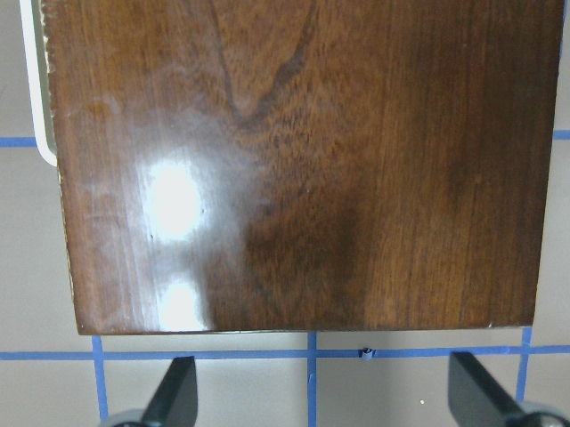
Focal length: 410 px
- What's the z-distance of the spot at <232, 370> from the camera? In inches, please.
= 18.5
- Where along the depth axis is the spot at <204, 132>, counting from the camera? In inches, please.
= 8.5
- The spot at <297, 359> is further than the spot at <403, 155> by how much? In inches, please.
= 9.8
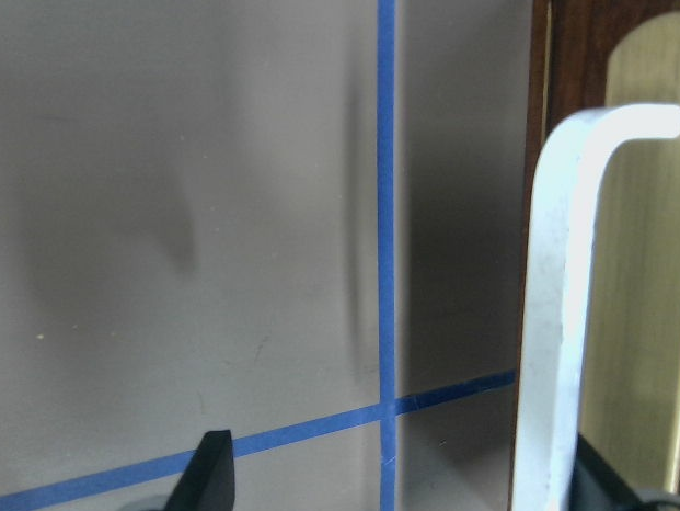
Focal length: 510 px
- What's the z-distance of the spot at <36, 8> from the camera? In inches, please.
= 7.4
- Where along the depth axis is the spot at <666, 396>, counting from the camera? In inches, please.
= 6.0
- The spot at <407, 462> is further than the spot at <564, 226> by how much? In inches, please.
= 7.2
